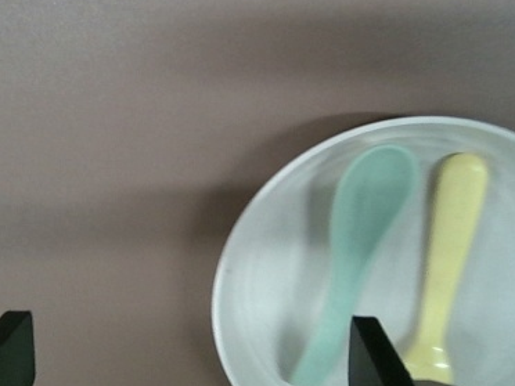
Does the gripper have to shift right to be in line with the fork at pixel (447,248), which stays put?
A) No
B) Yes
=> B)
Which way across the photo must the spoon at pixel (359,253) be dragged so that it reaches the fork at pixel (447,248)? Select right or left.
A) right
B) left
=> A)
